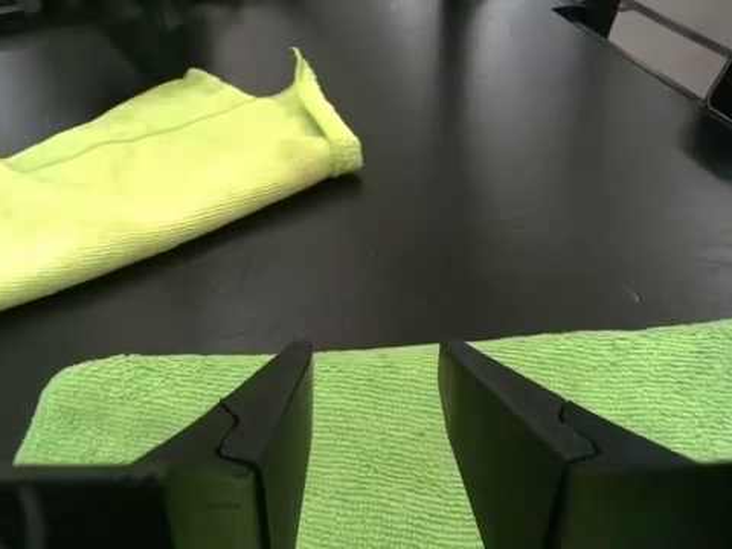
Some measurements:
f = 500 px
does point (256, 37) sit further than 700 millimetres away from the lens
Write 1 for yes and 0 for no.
0

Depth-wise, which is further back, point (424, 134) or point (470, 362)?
Point (424, 134)

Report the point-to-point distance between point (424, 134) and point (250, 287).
~157 millimetres

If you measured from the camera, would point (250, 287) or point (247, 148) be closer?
Point (250, 287)

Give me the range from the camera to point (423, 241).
~250 millimetres

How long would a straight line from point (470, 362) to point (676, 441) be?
~110 millimetres

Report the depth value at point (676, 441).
~161 millimetres

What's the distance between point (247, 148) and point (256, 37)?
~197 millimetres

